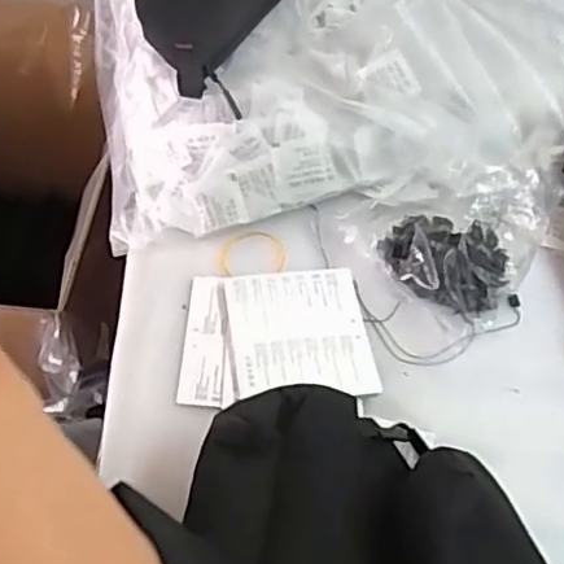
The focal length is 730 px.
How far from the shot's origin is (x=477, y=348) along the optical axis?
0.51 metres

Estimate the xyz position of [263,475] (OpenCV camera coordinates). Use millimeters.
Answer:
(-9, 99, 378)

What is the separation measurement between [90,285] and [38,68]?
41.6cm

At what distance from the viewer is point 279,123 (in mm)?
530

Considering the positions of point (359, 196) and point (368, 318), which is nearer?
point (368, 318)

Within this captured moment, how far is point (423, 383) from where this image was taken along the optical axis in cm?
49.4

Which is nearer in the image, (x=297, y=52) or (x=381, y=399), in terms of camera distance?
(x=381, y=399)

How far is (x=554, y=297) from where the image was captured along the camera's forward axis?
542 millimetres

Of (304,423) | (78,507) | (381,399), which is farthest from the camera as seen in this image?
(381,399)

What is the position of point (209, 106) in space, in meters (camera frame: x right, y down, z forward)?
(-0.054, -0.131, 0.542)

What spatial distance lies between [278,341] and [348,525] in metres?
0.14

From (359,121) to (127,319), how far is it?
224 millimetres

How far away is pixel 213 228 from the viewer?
21.33 inches

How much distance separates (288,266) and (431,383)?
132mm

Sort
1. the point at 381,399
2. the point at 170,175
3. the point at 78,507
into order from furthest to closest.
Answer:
the point at 170,175, the point at 381,399, the point at 78,507

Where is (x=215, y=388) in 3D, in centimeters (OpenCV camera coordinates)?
(-4.3, 6.9, 47.6)

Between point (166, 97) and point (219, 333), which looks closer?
point (219, 333)

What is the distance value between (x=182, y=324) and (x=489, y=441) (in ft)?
0.71

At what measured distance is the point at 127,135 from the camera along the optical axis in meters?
0.57

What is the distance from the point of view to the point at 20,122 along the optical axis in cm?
104.7

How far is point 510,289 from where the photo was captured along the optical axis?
53.6 centimetres

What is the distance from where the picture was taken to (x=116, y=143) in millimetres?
584

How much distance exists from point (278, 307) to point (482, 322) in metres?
0.14
